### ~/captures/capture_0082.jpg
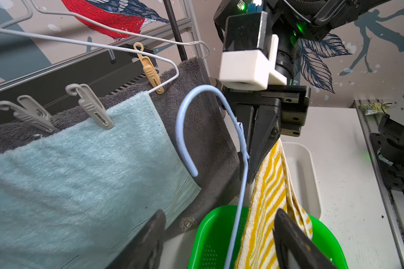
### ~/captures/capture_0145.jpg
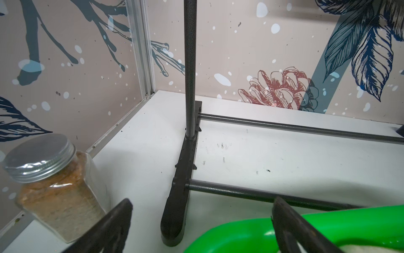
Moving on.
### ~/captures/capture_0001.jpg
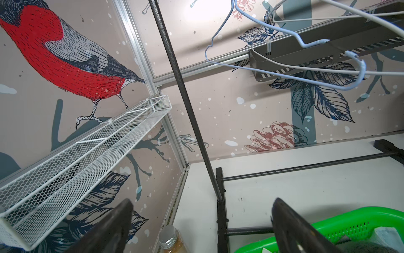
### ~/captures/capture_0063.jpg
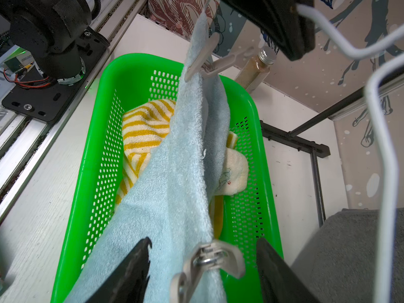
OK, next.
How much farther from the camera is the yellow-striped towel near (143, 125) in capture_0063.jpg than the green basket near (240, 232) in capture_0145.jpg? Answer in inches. 5.9 inches.
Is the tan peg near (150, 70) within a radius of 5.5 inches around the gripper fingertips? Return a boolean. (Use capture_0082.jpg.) False
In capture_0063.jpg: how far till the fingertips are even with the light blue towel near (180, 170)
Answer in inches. 3.1 inches.
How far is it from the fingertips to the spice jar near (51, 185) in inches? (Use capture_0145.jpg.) 5.2 inches.
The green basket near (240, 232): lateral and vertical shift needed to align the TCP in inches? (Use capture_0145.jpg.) 1.1 inches right / 0.9 inches down.
